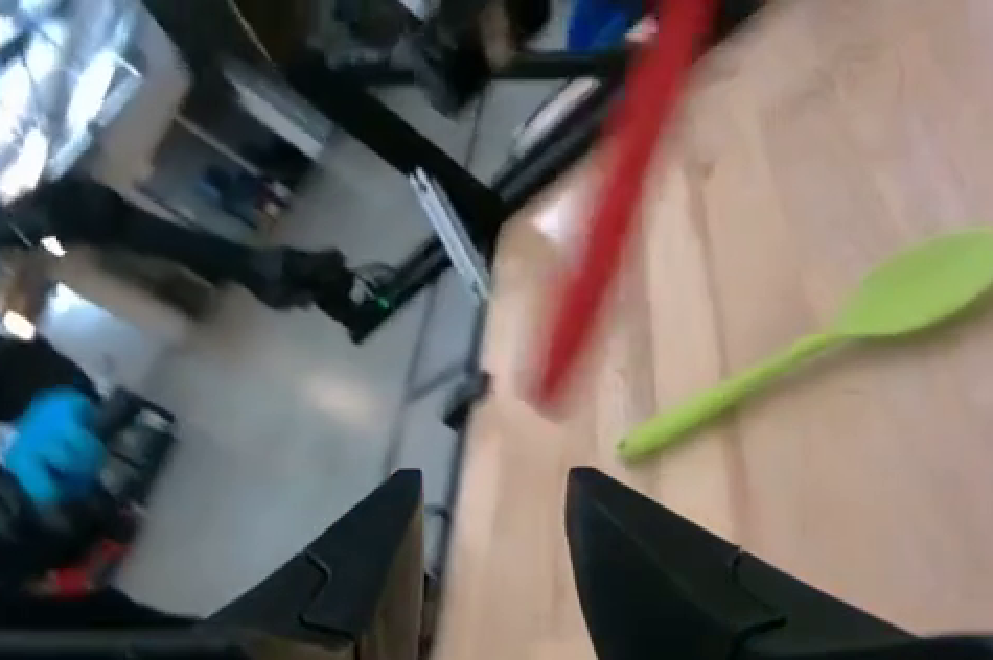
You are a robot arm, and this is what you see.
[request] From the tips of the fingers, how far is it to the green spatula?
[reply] 0.277 metres.
